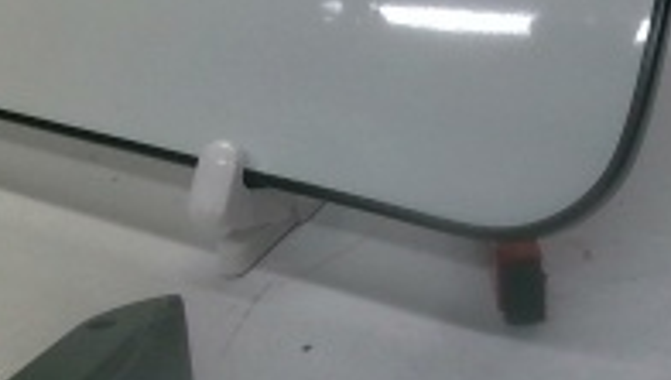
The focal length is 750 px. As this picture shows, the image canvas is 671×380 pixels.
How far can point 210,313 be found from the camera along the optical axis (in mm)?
196

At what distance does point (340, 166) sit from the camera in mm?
184

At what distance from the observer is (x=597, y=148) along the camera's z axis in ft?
0.506

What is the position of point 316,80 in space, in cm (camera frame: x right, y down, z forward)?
(-0.4, -2.6, 18.9)

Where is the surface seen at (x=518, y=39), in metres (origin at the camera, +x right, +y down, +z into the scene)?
(0.041, -0.033, 0.165)

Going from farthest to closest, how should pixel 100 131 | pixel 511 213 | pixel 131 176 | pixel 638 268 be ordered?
pixel 131 176, pixel 100 131, pixel 638 268, pixel 511 213

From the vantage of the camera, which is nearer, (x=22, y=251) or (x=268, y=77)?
(x=268, y=77)

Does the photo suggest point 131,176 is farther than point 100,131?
Yes

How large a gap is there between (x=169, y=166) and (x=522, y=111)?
134 millimetres

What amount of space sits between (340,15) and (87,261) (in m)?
0.101

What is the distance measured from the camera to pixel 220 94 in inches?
8.01

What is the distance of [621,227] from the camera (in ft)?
0.654

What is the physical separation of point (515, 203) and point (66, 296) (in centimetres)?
12.4

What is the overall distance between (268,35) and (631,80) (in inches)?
3.58

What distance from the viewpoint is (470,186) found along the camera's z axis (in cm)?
16.7

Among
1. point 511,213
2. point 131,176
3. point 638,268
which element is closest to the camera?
point 511,213

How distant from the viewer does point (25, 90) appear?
9.49 inches

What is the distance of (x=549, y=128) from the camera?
160 millimetres

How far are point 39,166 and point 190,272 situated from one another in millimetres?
87

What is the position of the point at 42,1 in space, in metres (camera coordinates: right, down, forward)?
(-0.083, -0.053, 0.239)

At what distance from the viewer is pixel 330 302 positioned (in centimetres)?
19.3

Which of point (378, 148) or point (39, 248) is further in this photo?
point (39, 248)

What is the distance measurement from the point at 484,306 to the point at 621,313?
0.034m
